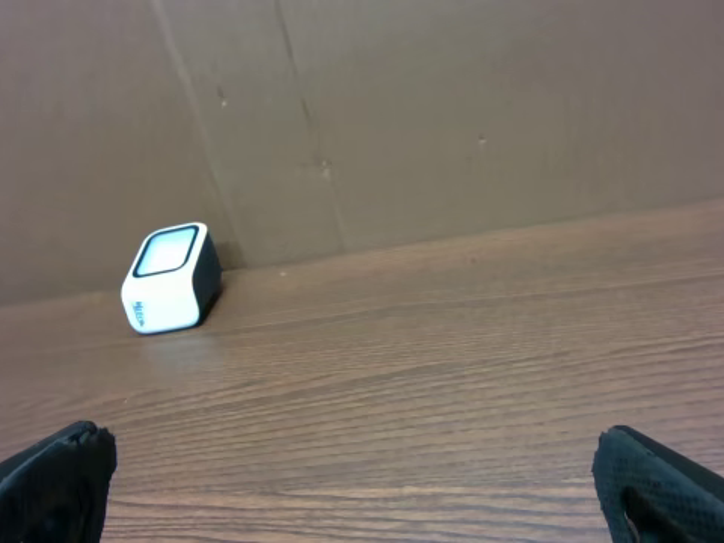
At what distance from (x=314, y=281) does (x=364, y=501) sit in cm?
33.7

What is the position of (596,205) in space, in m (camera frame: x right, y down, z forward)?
(0.279, -0.078, 0.578)

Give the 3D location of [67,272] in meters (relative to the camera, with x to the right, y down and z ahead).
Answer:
(-0.465, 0.001, 0.768)

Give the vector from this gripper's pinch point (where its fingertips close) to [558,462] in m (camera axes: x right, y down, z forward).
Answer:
(0.120, 0.082, 0.202)

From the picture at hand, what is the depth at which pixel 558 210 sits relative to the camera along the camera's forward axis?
0.588 m

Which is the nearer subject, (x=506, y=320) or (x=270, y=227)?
(x=506, y=320)

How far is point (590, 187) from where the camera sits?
56.9 cm

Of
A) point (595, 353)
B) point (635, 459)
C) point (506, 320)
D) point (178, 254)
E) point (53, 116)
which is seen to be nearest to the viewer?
point (635, 459)

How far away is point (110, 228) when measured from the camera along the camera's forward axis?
71.3 centimetres

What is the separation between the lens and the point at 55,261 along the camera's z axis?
763mm

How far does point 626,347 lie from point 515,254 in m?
0.195

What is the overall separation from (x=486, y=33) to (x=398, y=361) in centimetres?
35.4

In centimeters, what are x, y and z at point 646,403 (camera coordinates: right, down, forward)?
(18.7, 8.7, 32.0)

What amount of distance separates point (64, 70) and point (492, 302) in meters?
0.593

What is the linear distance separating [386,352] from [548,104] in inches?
12.95

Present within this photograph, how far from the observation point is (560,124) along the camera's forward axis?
54.2 centimetres

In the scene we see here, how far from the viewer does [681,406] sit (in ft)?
1.020

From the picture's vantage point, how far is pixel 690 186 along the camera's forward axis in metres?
0.550

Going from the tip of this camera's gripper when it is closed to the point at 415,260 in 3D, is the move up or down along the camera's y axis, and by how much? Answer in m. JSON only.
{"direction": "up", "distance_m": 0.048}

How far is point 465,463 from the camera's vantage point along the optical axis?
12.26 inches

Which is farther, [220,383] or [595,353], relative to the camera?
[220,383]

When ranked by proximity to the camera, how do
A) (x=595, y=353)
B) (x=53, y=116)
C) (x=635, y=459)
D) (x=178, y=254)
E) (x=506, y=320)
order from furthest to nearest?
(x=53, y=116), (x=178, y=254), (x=506, y=320), (x=595, y=353), (x=635, y=459)

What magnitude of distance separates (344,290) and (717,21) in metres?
0.464

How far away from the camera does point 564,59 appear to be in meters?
0.511

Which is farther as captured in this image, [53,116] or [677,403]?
[53,116]

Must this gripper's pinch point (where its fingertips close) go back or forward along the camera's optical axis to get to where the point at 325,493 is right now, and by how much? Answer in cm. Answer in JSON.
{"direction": "forward", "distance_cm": 22.2}

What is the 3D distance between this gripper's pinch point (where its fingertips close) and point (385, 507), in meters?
0.230
